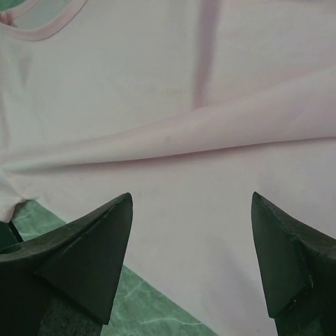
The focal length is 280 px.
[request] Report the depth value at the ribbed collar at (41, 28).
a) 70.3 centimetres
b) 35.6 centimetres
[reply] b
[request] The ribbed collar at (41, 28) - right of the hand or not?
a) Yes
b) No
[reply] b
